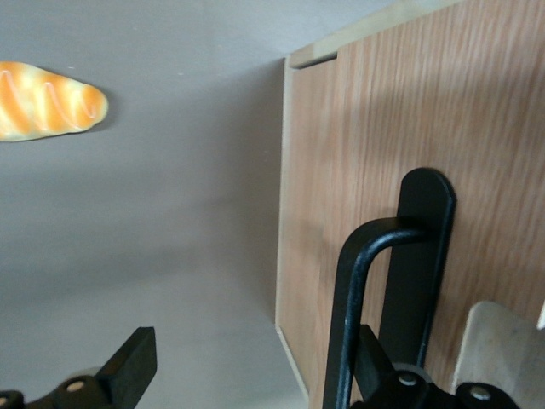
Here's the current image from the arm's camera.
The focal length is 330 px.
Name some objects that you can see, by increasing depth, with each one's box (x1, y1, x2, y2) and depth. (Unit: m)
1. wooden cabinet: [277, 0, 545, 408], 0.126 m
2. toy bread loaf: [0, 61, 108, 141], 0.275 m

